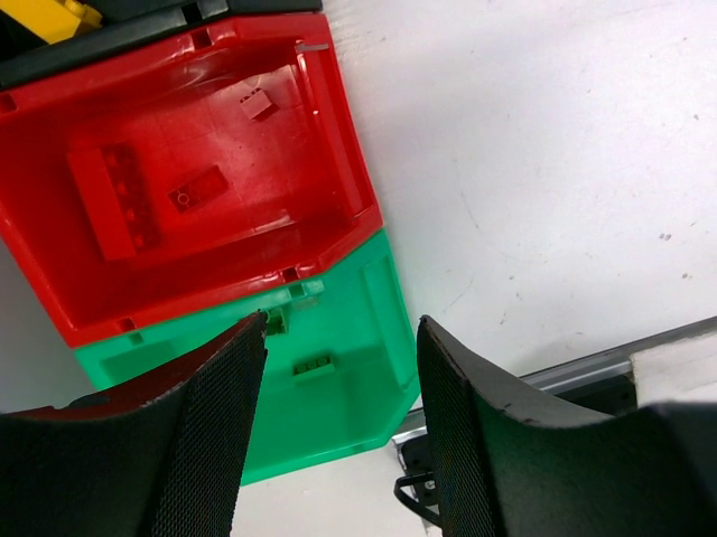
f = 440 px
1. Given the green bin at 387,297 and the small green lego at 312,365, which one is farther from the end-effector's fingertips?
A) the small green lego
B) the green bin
A
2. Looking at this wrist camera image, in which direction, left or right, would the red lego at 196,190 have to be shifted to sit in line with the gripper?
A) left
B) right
B
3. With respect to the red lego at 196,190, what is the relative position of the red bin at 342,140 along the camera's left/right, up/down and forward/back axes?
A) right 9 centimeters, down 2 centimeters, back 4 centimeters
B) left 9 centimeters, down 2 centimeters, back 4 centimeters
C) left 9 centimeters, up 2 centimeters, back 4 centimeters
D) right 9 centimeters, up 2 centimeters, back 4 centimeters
D
